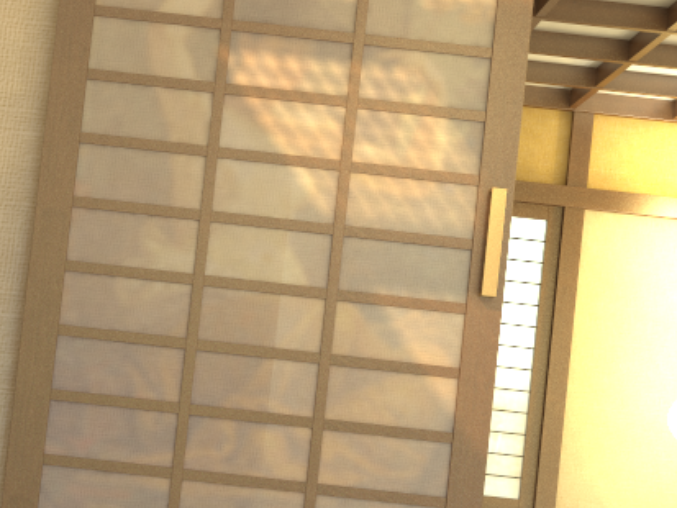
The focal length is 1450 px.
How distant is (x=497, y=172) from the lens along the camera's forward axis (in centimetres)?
413

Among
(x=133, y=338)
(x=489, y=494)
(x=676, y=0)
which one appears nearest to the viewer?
(x=133, y=338)

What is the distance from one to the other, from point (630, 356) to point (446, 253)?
643cm

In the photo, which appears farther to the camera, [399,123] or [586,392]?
[586,392]

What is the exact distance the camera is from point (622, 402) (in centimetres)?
1023

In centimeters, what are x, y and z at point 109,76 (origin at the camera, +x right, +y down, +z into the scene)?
(-64, -50, 406)

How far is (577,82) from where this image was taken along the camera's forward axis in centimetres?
967

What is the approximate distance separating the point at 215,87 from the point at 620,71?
5.57 m

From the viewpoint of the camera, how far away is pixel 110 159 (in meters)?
4.04

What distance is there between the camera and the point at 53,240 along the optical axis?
4.00 m

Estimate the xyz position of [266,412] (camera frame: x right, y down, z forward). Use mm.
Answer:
(-200, 439, 4014)

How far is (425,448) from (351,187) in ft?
2.47

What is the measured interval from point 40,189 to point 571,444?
267 inches

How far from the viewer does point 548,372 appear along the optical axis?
10155 millimetres

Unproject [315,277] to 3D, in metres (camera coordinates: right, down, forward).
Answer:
(-0.07, 0.07, 4.06)

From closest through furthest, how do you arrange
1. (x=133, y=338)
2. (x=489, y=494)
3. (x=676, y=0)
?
(x=133, y=338), (x=676, y=0), (x=489, y=494)

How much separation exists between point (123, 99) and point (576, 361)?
262 inches

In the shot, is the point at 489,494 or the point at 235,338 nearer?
the point at 235,338

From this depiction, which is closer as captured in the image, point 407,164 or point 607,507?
point 407,164

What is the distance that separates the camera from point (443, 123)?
4138 millimetres

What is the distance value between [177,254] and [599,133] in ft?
22.3

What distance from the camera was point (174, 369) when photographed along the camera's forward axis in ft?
13.1

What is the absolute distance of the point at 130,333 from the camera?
13.1ft
